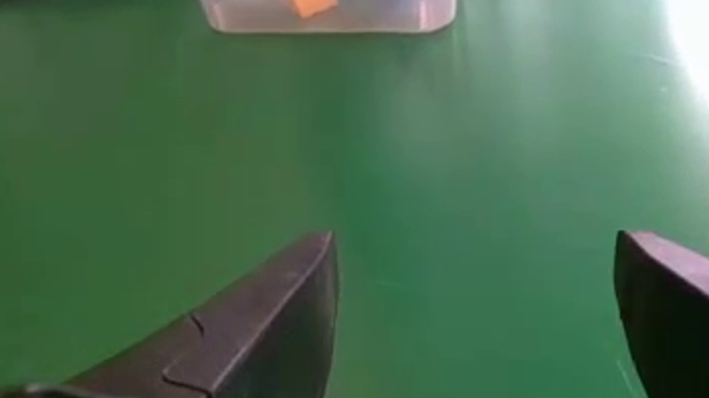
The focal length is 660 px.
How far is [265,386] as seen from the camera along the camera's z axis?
0.249 ft

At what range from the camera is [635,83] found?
0.37 meters

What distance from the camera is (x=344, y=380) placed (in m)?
0.24

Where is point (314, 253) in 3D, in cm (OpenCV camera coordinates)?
(-0.6, 0.8, 9.9)

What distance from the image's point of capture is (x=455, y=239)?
28.8 cm

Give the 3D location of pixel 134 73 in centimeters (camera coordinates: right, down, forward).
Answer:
(-14.3, -8.2, 44.3)

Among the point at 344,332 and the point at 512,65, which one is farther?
the point at 512,65

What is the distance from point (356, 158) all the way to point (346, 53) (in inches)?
4.81

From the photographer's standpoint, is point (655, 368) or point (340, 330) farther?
point (340, 330)

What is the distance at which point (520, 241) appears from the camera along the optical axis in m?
0.28

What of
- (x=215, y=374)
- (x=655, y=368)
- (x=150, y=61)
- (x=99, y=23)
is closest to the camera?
(x=215, y=374)

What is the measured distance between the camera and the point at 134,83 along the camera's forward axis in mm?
432

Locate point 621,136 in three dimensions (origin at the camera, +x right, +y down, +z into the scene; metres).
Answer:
(0.139, -0.032, 0.332)

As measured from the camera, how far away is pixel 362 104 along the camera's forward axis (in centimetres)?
38.4

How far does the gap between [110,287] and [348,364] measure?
0.366 ft

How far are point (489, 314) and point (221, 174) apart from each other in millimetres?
159

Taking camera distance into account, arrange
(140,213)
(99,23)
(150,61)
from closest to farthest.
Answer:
(140,213)
(150,61)
(99,23)

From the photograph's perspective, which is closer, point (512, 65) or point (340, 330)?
point (340, 330)

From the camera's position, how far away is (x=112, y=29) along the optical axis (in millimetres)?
505

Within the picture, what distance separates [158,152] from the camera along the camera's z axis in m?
0.37

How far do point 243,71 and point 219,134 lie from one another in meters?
0.07

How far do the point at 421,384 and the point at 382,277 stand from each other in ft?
0.17

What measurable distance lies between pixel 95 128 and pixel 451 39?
229 millimetres
